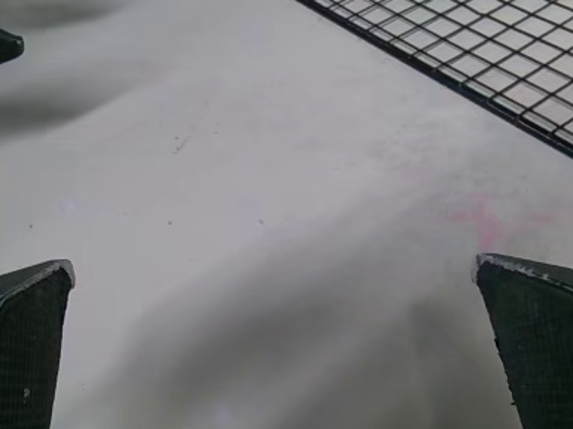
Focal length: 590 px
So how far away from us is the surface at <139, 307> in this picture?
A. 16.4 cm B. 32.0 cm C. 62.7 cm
A. 16.4 cm
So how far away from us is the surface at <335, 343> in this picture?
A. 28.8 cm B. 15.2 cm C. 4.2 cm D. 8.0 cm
B. 15.2 cm
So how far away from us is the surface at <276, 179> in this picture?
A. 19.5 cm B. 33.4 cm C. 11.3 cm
A. 19.5 cm
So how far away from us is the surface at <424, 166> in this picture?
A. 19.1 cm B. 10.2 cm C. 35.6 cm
A. 19.1 cm
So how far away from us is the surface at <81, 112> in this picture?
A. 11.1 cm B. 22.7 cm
B. 22.7 cm
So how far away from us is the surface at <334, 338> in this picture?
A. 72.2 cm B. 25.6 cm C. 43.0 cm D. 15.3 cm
D. 15.3 cm
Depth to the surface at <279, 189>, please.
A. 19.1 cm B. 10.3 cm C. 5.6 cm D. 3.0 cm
A. 19.1 cm
